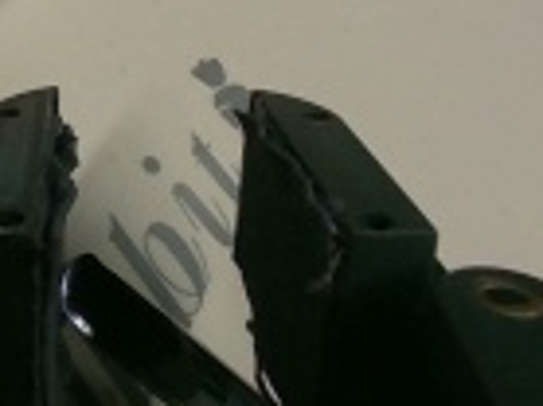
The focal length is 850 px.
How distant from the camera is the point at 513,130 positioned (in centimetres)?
17.2

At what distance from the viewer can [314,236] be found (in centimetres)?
8.0

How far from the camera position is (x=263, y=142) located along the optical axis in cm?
9.2

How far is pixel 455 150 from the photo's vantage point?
0.161 meters

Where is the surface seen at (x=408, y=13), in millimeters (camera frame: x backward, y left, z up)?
(-174, -26, 37)

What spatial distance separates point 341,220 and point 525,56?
0.399 feet

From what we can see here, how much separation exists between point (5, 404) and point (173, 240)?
0.050 metres

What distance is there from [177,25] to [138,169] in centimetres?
3.1

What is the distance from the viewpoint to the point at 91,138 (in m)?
0.121

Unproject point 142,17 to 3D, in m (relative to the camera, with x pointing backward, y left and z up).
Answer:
(-0.137, 0.021, 0.031)

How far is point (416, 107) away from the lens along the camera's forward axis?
6.34 inches

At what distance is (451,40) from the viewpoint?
0.176m

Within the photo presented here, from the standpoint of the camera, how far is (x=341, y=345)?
78 mm

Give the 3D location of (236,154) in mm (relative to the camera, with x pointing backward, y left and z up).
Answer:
(-133, 6, 8)

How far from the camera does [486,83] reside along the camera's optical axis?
17.5cm

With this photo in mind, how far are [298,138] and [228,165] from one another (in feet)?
0.139
